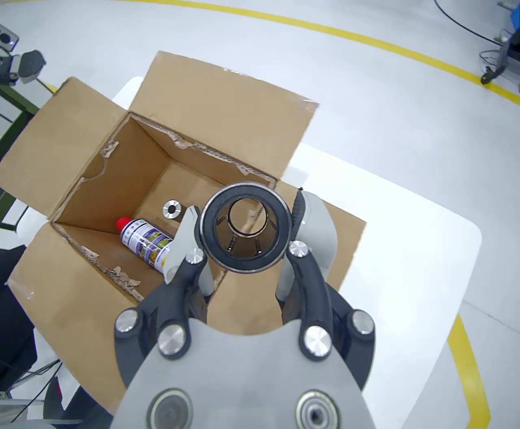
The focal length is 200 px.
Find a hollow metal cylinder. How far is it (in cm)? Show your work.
Pixel: (242, 241)
Opposite edges: (199, 227), (291, 227)
Span in pixels = 291 - 199 = 92 px
Actual span ≈ 4.9 cm
Depth = focal length · actual span / span in pixels = 200 · 4.9 / 92 = 10.7 cm
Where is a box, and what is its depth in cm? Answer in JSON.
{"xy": [199, 128], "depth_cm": 29.5}
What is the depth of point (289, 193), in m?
0.252
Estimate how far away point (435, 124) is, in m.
1.062
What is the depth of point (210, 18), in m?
1.612
